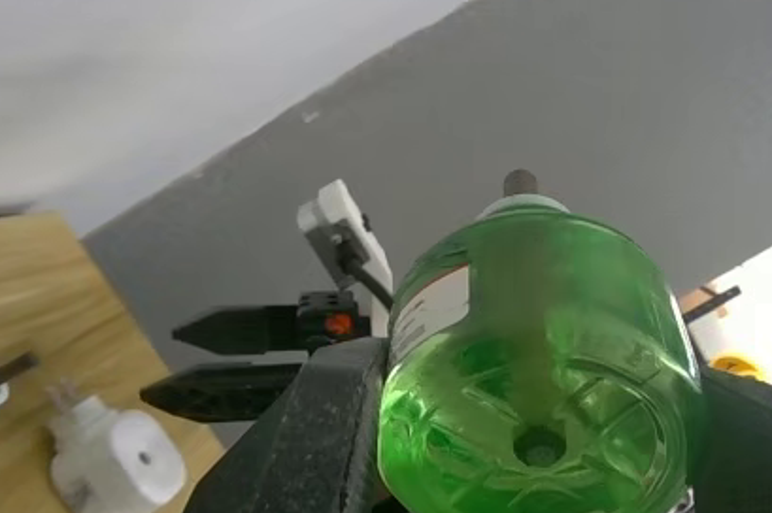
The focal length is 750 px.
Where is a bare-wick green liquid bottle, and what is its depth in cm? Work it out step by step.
Pixel: (540, 427)
Opposite edges: (392, 358), (698, 391)
Span in the image = sqrt((698 - 392)**2 + (391 - 358)**2) = 308 px
Actual span ~ 3.9 cm
Distance from the camera = focal length * actual span / span in the image = 750 * 3.9 / 308 = 9.5 cm
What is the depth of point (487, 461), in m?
0.102
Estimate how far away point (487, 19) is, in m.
0.686
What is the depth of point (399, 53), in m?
0.691
